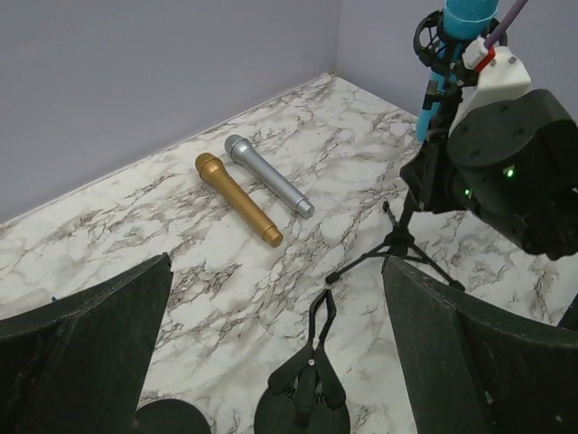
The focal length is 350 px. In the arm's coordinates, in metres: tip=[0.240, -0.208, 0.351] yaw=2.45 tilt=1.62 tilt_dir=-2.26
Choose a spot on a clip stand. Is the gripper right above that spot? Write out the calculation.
Clip stand: at (303, 398)
Going straight down, the gripper lands at: (280, 367)
Offset right in the image ≈ 0.015 m
Offset up in the image ≈ -0.017 m
Image right, in the arm's axes = (cos(yaw), sin(yaw)) = (cos(2.45), sin(2.45)) = (-0.770, 0.638)
Image up, in the arm's axes = (-sin(yaw), cos(yaw)) = (-0.638, -0.770)
Move = offset right × image right + offset up × image up = 0.015 × (-0.770, 0.638) + (-0.017) × (-0.638, -0.770) = (-0.001, 0.023) m
Goal = tip + move = (0.240, -0.208) + (-0.001, 0.023) = (0.239, -0.185) m
Distance to move = √((-0.001)² + 0.023²) = 0.023 m
Lined up (within 0.02 m)? 0.023 ≥ 0.02, so no
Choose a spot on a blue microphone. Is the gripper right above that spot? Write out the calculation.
Blue microphone: at (466, 17)
Going straight down, the gripper lands at: (280, 367)
Offset right in the image ≈ 0.175 m
Offset up in the image ≈ 0.286 m
Image right, in the arm's axes = (cos(yaw), sin(yaw)) = (cos(2.45), sin(2.45)) = (-0.770, 0.638)
Image up, in the arm's axes = (-sin(yaw), cos(yaw)) = (-0.638, -0.770)
Move = offset right × image right + offset up × image up = 0.175 × (-0.770, 0.638) + 0.286 × (-0.638, -0.770) = (-0.317, -0.109) m
Goal = tip + move = (0.240, -0.208) + (-0.317, -0.109) = (-0.077, -0.317) m
Distance to move = √((-0.317)² + (-0.109)²) = 0.335 m
Lined up (within 0.02 m)? 0.335 ≥ 0.02, so no
